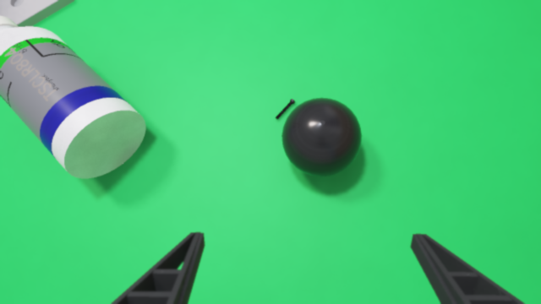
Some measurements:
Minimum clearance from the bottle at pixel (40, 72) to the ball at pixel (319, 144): 11.0 cm
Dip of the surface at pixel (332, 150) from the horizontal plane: 39°
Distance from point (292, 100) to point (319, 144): 7.6 cm
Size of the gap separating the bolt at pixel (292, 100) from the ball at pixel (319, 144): 2.1 cm
